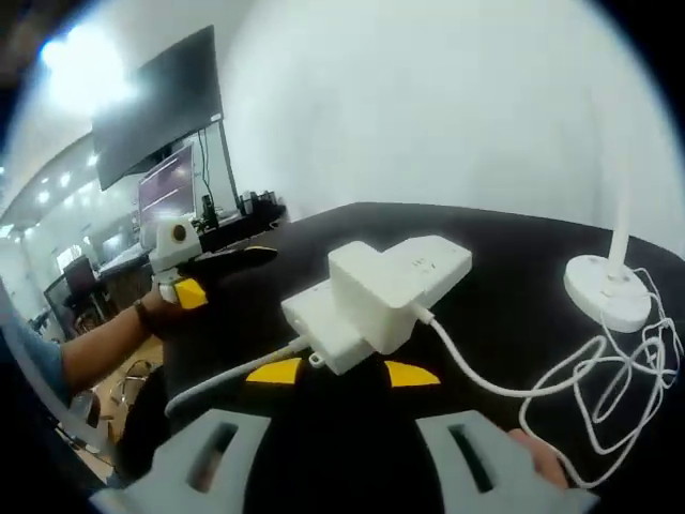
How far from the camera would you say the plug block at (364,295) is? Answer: 4.9 inches
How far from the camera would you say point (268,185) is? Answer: 59.0 inches
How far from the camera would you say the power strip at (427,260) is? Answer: 8.9 inches
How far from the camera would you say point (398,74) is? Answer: 19.4 inches
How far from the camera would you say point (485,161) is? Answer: 17.5 inches
